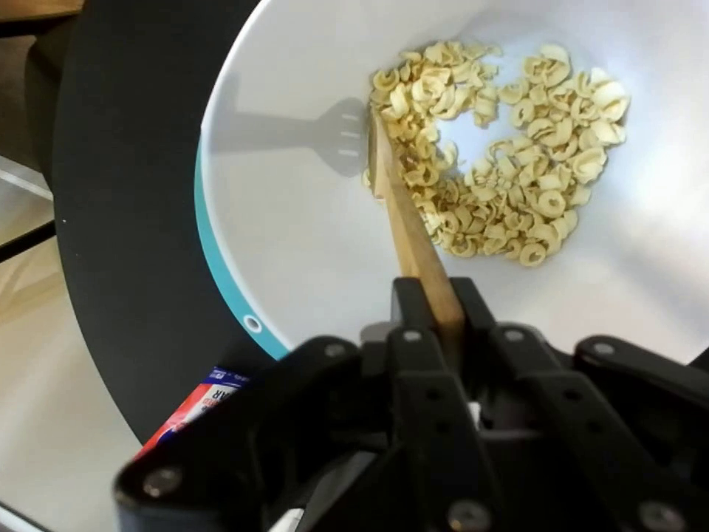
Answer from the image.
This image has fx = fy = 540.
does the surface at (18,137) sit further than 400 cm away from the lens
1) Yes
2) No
2) No
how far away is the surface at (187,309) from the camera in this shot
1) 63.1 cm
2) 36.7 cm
1) 63.1 cm
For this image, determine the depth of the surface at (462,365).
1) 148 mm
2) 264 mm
1) 148 mm
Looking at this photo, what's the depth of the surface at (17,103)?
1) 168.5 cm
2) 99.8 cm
1) 168.5 cm
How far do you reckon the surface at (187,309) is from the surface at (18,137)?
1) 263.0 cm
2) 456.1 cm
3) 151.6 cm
3) 151.6 cm
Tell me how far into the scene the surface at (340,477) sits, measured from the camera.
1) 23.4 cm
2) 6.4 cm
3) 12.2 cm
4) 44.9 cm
3) 12.2 cm
